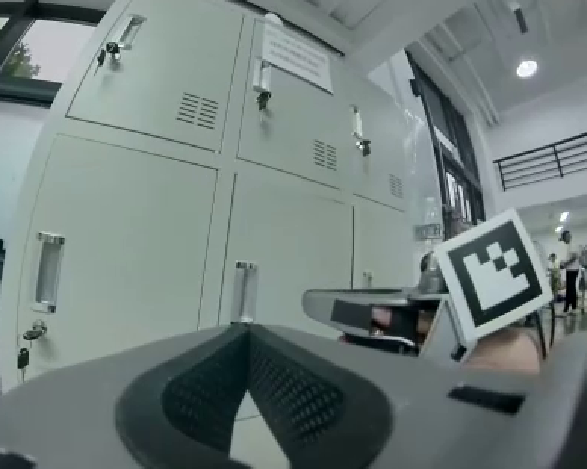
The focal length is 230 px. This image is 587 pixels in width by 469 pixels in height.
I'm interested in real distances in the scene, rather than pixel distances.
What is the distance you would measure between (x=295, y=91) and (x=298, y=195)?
10.09 inches

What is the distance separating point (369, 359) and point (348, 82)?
0.738m

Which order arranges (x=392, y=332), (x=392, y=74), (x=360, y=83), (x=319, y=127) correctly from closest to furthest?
(x=392, y=332)
(x=319, y=127)
(x=360, y=83)
(x=392, y=74)

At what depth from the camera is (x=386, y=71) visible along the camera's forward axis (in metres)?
1.838

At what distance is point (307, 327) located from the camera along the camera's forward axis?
1.424 feet

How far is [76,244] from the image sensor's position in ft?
0.727

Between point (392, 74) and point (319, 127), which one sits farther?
point (392, 74)

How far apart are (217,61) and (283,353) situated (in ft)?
1.649

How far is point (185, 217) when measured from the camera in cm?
31.6

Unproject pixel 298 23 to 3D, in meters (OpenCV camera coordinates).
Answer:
(0.101, -1.354, 1.151)

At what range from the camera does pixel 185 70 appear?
1.070ft

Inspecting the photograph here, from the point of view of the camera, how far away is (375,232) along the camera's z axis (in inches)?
22.88

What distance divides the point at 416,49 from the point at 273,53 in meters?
4.506

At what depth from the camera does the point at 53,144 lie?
0.655 ft

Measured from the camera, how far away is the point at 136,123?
0.905 feet

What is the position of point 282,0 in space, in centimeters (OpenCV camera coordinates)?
(0.8, -141.5, 100.2)

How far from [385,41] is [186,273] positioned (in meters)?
1.788

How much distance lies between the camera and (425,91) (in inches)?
137.60

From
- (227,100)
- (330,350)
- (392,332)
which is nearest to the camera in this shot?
(330,350)

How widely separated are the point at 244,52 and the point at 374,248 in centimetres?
55.0

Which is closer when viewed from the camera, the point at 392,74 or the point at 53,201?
the point at 53,201

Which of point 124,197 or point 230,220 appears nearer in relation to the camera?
point 124,197

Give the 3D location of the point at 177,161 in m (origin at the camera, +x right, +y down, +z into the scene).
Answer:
(-0.178, -0.114, 0.314)
